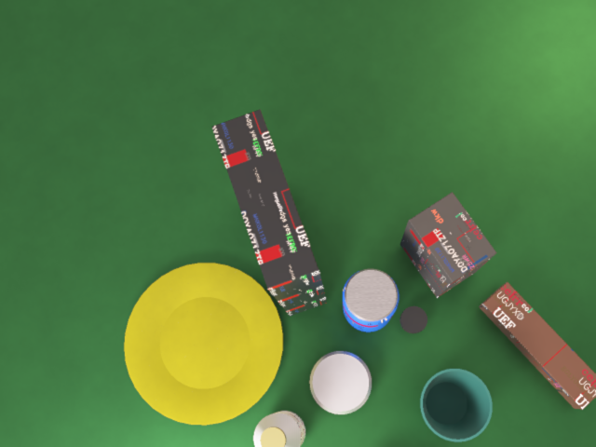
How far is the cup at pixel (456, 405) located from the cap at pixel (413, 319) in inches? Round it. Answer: around 5 inches
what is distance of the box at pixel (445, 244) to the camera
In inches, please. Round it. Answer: around 35 inches
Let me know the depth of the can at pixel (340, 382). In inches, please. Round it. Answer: around 38 inches
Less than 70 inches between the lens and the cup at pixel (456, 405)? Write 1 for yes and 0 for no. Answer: 1
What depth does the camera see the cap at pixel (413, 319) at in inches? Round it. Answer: around 39 inches
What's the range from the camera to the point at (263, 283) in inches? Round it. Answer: around 41 inches
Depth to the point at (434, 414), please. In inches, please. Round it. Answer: around 39 inches
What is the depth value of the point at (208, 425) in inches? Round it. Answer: around 40 inches
